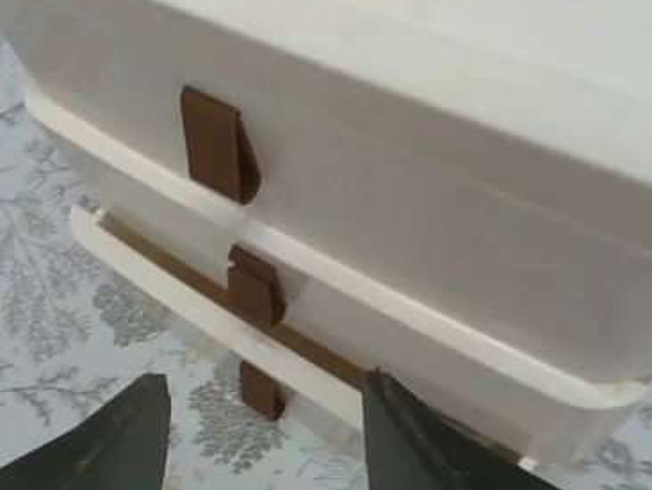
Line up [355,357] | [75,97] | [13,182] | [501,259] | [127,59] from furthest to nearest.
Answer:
[13,182] > [355,357] > [75,97] > [127,59] > [501,259]

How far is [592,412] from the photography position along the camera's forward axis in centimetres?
21.2

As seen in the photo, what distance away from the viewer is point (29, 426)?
383mm

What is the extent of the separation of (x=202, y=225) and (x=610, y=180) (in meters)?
0.165

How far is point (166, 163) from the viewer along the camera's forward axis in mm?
259

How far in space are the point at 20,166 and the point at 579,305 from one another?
41.6 cm

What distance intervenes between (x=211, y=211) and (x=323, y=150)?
0.085 m

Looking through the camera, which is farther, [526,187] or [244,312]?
[244,312]

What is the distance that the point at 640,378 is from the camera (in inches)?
8.19

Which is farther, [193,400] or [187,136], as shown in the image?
[193,400]

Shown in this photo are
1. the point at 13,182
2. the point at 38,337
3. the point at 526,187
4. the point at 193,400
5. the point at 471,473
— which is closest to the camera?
the point at 471,473

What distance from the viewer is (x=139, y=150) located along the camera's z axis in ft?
0.872

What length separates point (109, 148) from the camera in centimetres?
27.4

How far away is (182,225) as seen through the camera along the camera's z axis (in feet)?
0.934

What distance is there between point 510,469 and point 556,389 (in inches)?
5.00

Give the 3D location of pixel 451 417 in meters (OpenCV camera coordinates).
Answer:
(0.052, 0.073, 0.293)

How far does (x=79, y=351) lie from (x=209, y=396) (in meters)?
0.088

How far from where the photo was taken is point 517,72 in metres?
0.142

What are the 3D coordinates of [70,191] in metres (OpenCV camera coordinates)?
(-0.172, -0.036, 0.463)

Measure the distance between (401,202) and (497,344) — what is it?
0.063 m

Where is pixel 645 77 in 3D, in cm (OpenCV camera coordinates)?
(6.4, -3.3, 14.8)

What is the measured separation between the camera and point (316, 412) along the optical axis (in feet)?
1.189

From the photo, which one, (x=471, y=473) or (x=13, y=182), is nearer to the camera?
(x=471, y=473)
